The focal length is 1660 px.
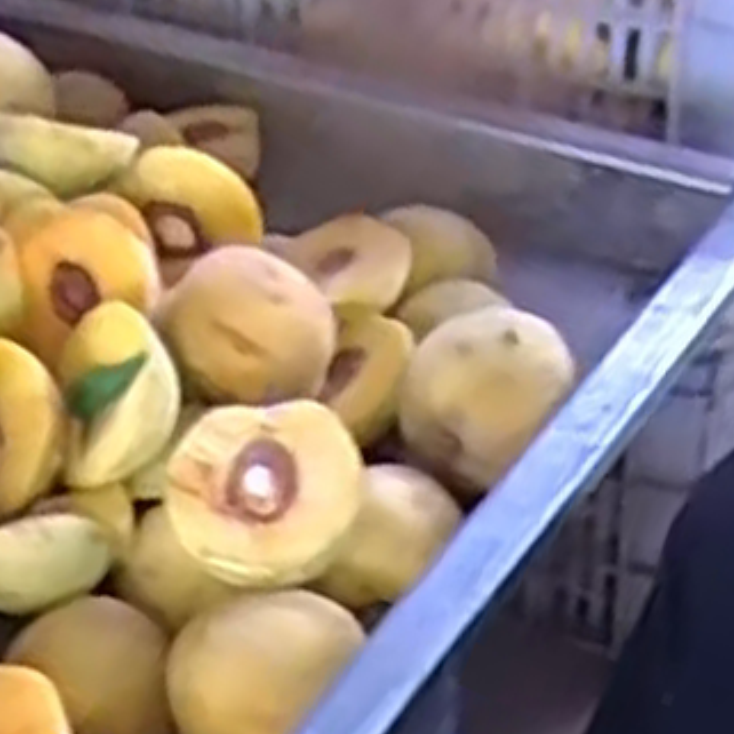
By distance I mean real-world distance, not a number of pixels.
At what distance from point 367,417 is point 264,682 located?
0.483 ft

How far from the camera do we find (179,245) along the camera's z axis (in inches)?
26.61

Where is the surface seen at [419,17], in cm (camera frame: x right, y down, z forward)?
(2.8, -18.9, 90.5)

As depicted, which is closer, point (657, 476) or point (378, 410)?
point (378, 410)

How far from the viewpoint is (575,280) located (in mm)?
746

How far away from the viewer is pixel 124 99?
0.83 metres

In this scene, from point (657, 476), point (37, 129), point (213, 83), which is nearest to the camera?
point (37, 129)

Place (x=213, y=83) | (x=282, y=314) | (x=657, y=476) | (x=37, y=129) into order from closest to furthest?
(x=282, y=314)
(x=37, y=129)
(x=213, y=83)
(x=657, y=476)

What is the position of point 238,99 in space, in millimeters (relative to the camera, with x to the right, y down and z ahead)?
(-65, -135, 839)

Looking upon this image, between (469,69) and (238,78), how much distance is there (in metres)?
0.14

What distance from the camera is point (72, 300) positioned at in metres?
0.61

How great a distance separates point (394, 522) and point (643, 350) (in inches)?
4.63

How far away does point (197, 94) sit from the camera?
855 millimetres

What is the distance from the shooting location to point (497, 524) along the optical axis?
534 millimetres

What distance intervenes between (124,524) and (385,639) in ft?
0.41

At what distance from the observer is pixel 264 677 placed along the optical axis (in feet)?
1.64

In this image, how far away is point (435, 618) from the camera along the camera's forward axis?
0.49 metres

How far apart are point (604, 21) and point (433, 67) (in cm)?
12.2

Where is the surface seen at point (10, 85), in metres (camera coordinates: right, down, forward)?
(-0.166, -0.131, 0.770)

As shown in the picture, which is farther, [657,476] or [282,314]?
[657,476]

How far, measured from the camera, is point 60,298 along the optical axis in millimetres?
610

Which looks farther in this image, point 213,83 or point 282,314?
point 213,83

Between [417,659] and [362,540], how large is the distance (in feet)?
0.27
